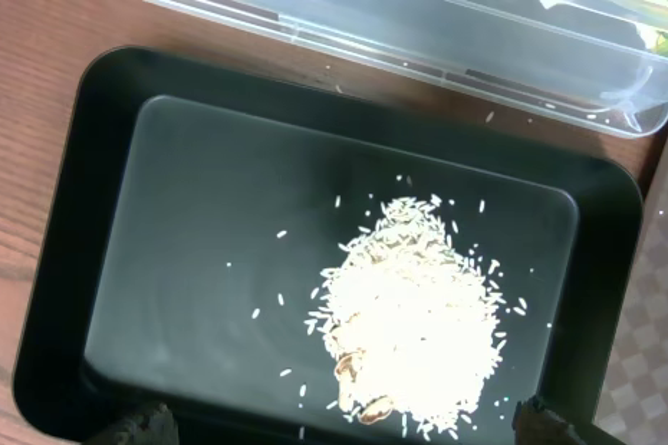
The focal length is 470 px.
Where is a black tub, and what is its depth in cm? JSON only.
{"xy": [95, 260], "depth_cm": 24.7}
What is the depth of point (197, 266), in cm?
25.3
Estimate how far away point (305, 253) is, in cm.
25.3
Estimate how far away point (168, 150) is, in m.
0.252
